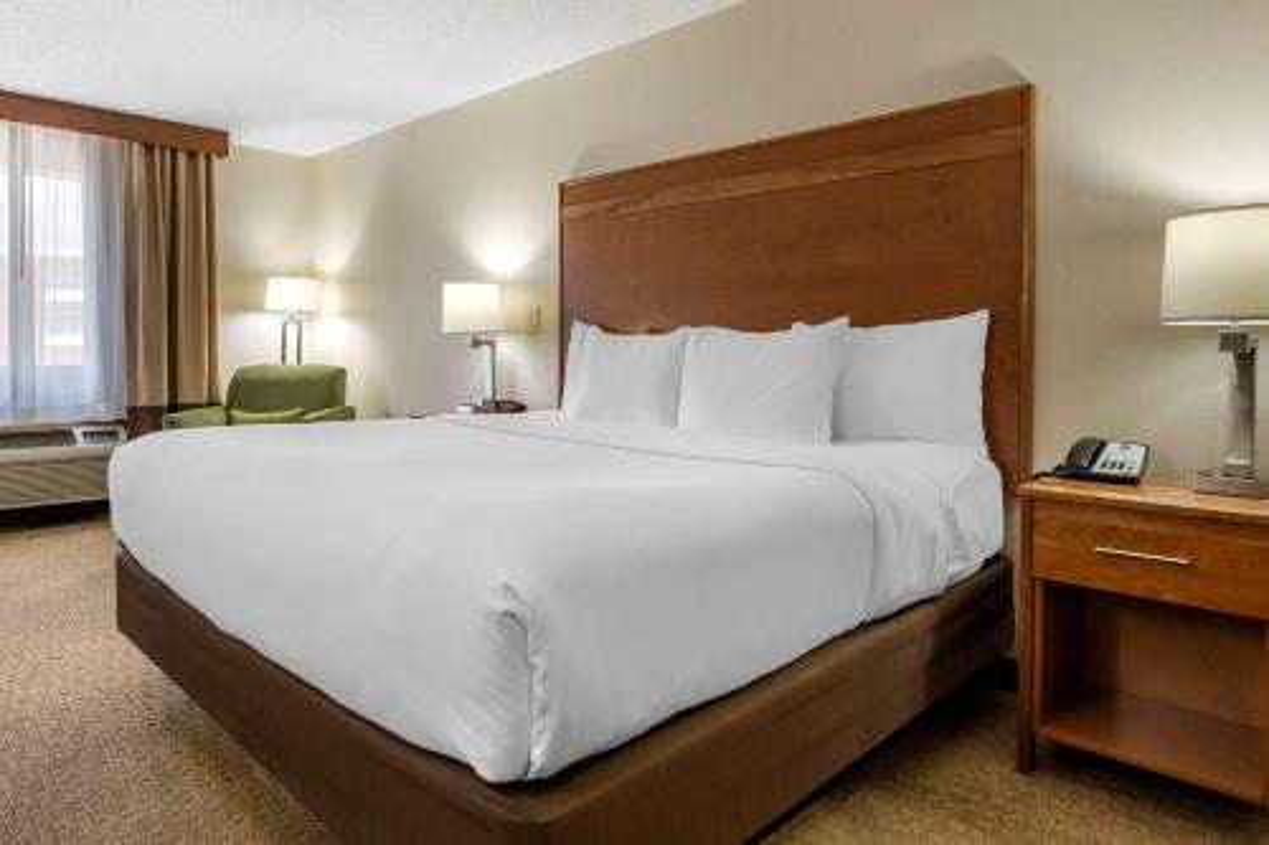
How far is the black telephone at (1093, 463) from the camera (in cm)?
205.7
